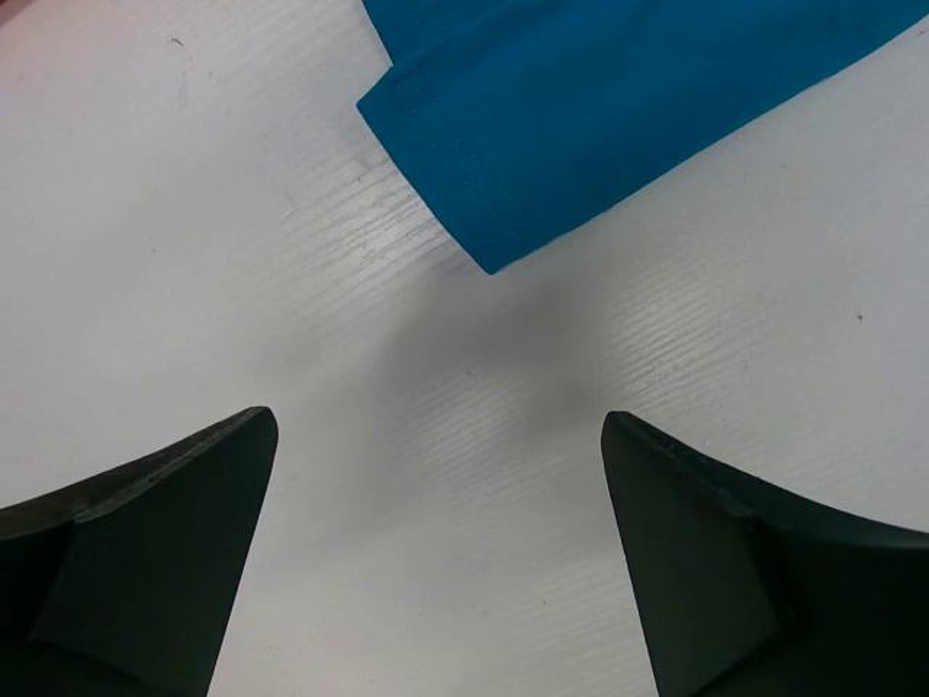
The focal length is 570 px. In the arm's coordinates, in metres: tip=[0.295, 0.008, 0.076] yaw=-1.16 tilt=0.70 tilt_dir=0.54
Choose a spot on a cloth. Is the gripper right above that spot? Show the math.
Cloth: at (524, 112)
Where the gripper would land: (462, 370)
Offset right in the image ≈ 0.021 m
Offset up in the image ≈ 0.085 m
Image right, in the arm's axes = (cos(yaw), sin(yaw)) = (cos(-1.16), sin(-1.16)) = (0.399, -0.917)
Image up, in the arm's axes = (-sin(yaw), cos(yaw)) = (0.917, 0.399)
Move = offset right × image right + offset up × image up = 0.021 × (0.399, -0.917) + 0.085 × (0.917, 0.399) = (0.086, 0.015) m
New position = tip + move = (0.295, 0.008) + (0.086, 0.015) = (0.381, 0.023) m
Distance to move = √(0.086² + 0.015²) = 0.087 m
Lined up (within 0.02 m)? 0.087 ≥ 0.02, so no
